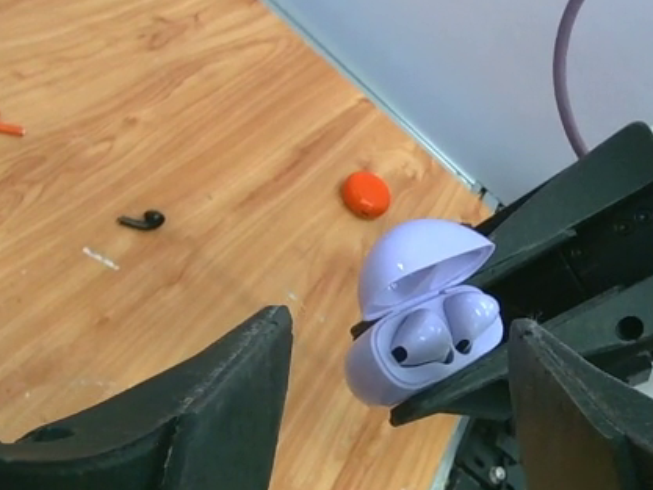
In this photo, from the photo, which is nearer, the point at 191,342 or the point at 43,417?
the point at 43,417

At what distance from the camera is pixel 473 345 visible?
16.1cm

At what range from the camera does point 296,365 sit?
18.49 inches

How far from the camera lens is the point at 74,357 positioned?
39.7 cm

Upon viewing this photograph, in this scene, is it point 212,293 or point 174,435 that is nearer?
point 174,435

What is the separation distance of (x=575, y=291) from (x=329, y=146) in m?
0.433

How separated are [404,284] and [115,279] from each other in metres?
0.330

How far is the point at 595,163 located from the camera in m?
0.199

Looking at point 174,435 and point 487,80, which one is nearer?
point 174,435

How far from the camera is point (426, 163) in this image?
0.697 meters

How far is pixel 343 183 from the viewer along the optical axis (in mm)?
605

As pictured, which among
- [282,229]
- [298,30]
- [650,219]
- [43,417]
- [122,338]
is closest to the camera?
[650,219]

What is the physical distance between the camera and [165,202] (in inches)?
19.39

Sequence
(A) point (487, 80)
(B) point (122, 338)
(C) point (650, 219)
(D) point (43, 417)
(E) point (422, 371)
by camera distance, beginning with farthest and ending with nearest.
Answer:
(A) point (487, 80)
(B) point (122, 338)
(D) point (43, 417)
(C) point (650, 219)
(E) point (422, 371)

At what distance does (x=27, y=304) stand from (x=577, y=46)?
0.588 metres

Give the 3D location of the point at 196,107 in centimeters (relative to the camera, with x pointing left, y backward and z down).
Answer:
(11.5, -56.5, -12.3)

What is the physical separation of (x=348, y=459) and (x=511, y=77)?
1.602 ft

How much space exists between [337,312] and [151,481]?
446mm

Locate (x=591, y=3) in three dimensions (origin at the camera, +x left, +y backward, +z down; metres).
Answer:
(-0.281, -0.622, -0.257)

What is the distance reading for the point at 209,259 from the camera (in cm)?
48.3

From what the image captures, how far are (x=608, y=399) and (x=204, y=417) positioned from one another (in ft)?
0.196

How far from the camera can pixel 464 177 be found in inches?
30.09

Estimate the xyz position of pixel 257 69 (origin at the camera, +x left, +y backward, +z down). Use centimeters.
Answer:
(6.9, -63.6, -17.8)
